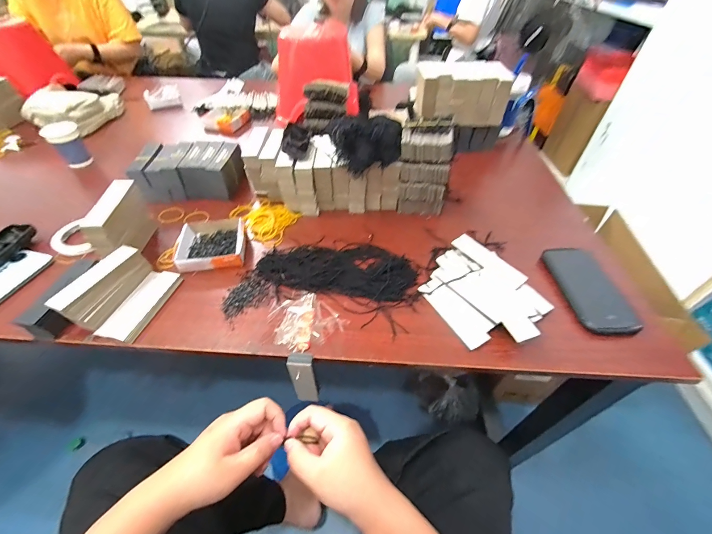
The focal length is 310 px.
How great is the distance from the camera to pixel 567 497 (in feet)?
5.111

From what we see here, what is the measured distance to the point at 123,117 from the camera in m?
1.032

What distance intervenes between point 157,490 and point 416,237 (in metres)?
0.513

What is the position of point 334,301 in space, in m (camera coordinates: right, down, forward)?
(-0.034, 0.054, 0.491)

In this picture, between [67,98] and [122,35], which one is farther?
[122,35]

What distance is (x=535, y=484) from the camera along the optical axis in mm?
1696

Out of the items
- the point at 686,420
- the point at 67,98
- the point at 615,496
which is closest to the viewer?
the point at 67,98

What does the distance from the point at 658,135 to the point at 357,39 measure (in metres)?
1.454

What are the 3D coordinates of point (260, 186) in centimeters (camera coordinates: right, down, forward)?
(-20.5, -17.4, 66.5)

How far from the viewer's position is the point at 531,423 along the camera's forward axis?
70.6 centimetres

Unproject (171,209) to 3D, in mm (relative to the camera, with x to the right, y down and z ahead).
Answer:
(-402, -126, 674)

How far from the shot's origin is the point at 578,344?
1.440 ft

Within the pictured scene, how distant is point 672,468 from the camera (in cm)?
125.7

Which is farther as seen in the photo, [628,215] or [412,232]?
[628,215]

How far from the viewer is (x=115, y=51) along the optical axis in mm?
1410

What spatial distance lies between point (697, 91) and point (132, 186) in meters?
2.037

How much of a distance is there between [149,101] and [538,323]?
1325 mm

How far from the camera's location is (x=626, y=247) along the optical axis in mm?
1043

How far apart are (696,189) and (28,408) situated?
2750mm

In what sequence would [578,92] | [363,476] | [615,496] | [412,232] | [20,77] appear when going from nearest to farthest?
[363,476]
[412,232]
[20,77]
[615,496]
[578,92]

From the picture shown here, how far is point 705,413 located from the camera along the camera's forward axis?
3.994ft

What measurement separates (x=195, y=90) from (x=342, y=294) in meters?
1.300

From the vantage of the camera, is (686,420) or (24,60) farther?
(686,420)
